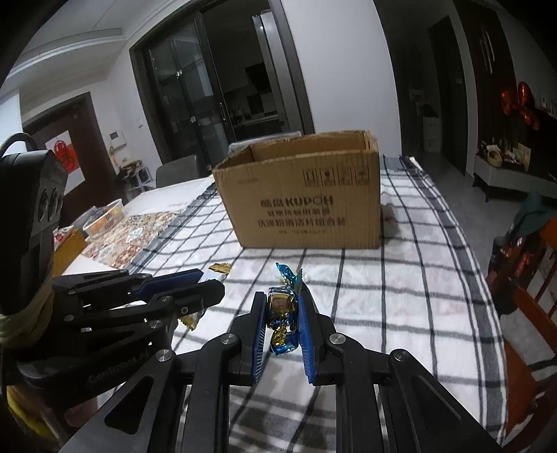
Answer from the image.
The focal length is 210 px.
Question: Depth-wise, which is further back, the small basket at (x=104, y=218) or the point at (x=154, y=138)?
Answer: It would be the point at (x=154, y=138).

Question: Depth-wise, which is further back, the point at (x=456, y=279) or the point at (x=280, y=101)?
Answer: It would be the point at (x=280, y=101).

Question: Depth-wise, which is further back, the point at (x=448, y=170) or the point at (x=282, y=258)?
Answer: It would be the point at (x=448, y=170).

Question: Depth-wise, which is further back, the point at (x=336, y=367) or the point at (x=161, y=232)?
Answer: It would be the point at (x=161, y=232).

Question: Please compute the straight-line distance between the point at (x=154, y=138) and the small basket at (x=104, y=218). No need to be exact.
Answer: Looks like 146 cm.

